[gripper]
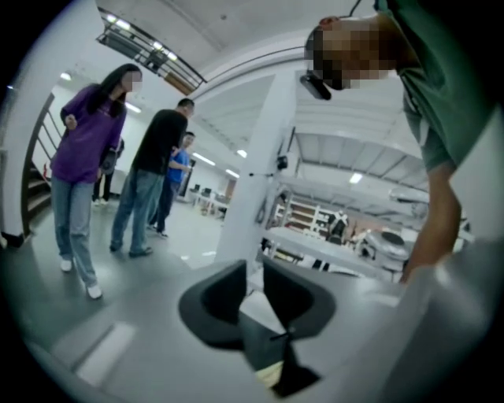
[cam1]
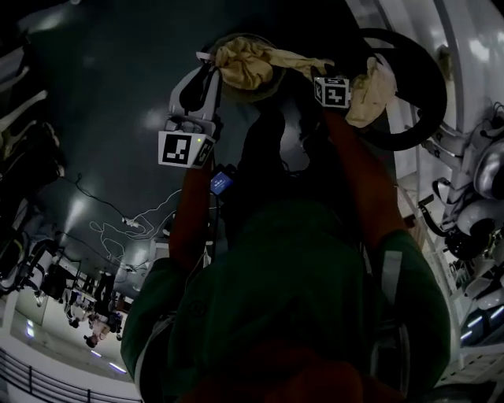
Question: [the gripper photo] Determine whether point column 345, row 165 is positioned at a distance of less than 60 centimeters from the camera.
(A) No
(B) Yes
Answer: A

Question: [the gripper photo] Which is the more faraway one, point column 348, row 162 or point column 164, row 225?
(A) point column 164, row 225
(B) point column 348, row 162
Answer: A

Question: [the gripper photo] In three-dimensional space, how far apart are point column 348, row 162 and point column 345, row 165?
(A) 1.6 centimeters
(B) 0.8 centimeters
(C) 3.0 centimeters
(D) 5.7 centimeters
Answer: D

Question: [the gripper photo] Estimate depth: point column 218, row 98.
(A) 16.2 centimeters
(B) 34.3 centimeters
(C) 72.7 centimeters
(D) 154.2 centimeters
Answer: D

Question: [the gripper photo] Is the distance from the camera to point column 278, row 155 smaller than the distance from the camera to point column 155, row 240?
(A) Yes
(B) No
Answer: A

